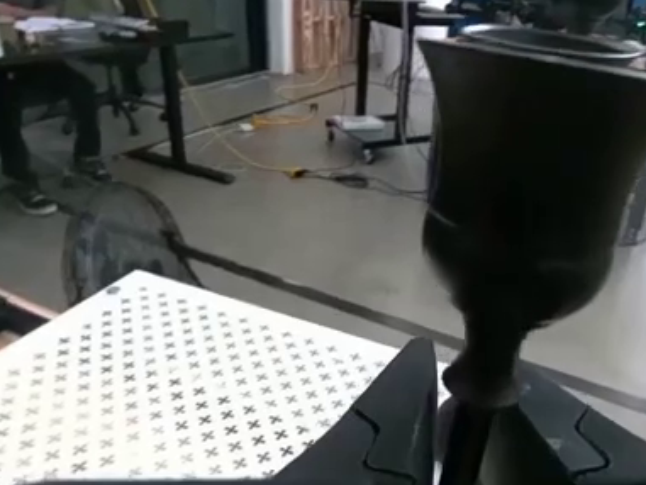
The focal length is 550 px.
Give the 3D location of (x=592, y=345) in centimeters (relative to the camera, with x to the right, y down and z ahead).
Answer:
(102.4, 39.0, 193.8)

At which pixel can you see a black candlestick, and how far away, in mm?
(543, 180), 68 mm

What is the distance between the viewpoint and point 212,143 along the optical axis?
3955 millimetres

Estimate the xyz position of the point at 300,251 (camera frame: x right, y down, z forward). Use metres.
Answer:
(-0.092, 0.046, 2.619)

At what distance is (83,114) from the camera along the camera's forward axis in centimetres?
282.7

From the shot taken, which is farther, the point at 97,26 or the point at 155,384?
the point at 97,26

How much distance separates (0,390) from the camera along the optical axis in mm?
313

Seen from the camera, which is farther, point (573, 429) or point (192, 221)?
point (192, 221)

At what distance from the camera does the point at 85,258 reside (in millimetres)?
1591

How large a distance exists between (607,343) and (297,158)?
93.49 inches

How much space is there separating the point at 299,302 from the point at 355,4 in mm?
2210

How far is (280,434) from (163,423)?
0.197 feet

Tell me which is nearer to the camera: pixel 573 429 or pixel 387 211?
pixel 573 429

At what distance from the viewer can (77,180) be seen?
3.20 metres

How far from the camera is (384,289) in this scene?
91.32 inches

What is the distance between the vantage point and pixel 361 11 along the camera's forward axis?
3469 millimetres

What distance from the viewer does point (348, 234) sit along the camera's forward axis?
9.129 ft

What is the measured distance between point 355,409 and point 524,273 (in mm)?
30
